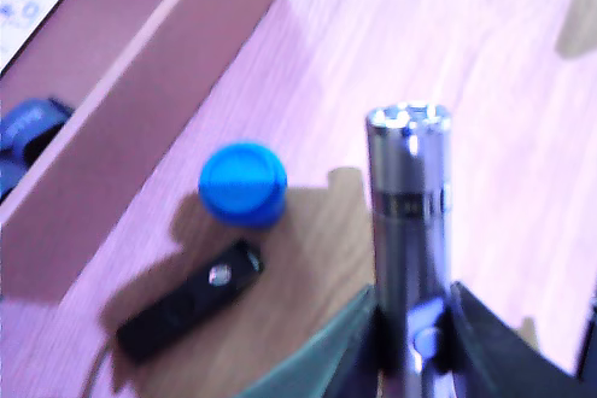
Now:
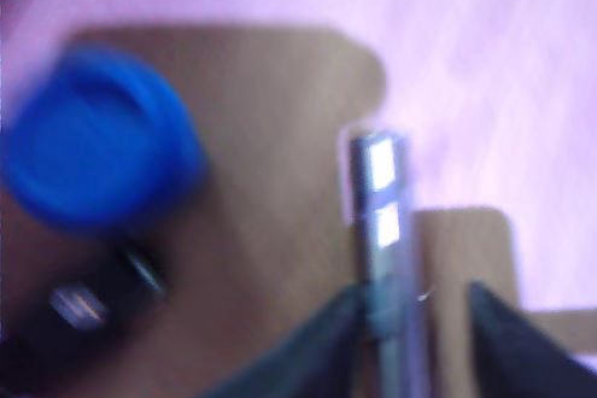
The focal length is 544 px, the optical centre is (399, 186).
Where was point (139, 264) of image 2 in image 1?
[249, 254]
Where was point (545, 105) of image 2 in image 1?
[477, 178]
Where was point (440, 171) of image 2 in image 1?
hidden
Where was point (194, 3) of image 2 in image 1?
[285, 121]
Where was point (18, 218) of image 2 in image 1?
[182, 232]
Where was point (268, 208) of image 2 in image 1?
[317, 230]
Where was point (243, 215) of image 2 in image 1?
[303, 234]
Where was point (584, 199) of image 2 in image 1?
[499, 231]
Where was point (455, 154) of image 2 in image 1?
hidden
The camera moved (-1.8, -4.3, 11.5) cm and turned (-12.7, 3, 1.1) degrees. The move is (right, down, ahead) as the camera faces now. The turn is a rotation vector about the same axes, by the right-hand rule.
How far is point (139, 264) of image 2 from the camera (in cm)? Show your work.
In image 1: (249, 254)
Lens distortion: small
Without the rotation = (249, 254) rotated by (12.7, -3, -1.1) degrees = (219, 136)
Parallax in y = 136 - 264 = -128 px
Pixels from centre = 136 - 186 = -50 px
Depth = (focal length * move down - pixels from centre * move ahead) / parallax = (544 * (-4.3) - (-50) * 11.5) / (-128) = (-2339.2 - (-575)) / (-128) = -1764.2 / (-128) = 13.8 cm
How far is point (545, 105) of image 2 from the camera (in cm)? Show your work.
In image 1: (477, 178)
Lens distortion: small
Without the rotation = (477, 178) rotated by (12.7, -3, -1.1) degrees = (448, 54)
Parallax in x = 448 - 545 = -97 px
Pixels from centre = 448 - 399 = 49 px
Depth = (focal length * move right - pixels from centre * move ahead) / parallax = (544 * (-1.8) - 49 * 11.5) / (-97) = (-979.2 - 563.5) / (-97) = -1542.7 / (-97) = 15.9 cm
